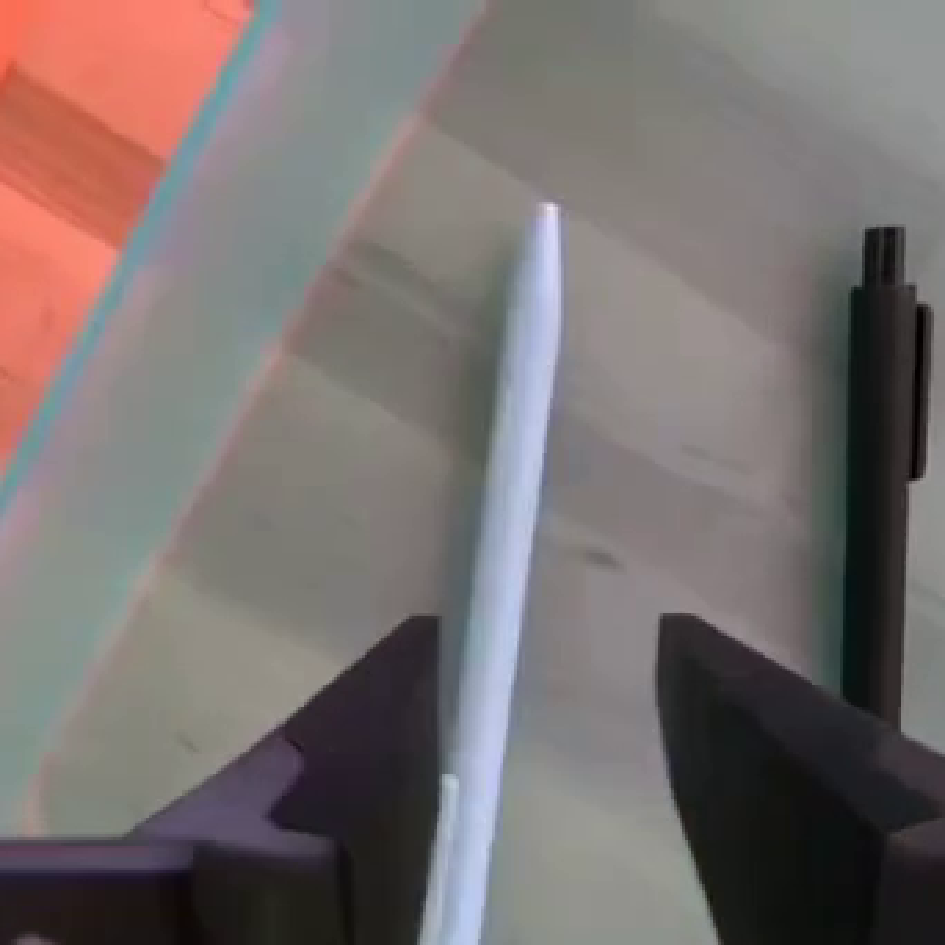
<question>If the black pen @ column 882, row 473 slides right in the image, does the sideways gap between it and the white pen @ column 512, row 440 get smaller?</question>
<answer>no</answer>
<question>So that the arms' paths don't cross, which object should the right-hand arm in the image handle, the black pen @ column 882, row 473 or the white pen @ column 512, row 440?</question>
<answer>the black pen</answer>
